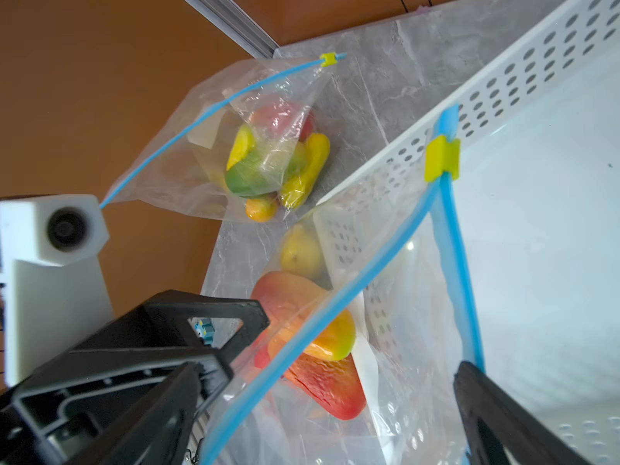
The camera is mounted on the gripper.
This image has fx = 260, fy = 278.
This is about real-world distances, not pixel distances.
> Let me check the distance from the point at column 609, row 326 to the point at column 493, row 203.
0.124m
> Let me check the distance from the point at column 272, row 31 to the point at column 288, row 43.
0.039m
> Let me check the distance from the point at column 616, row 45 to the point at column 71, row 417.
0.445m
> What's the distance to the point at column 288, row 43 from the camera position?
0.584m
> please estimate depth for the point at column 272, row 31
0.570m
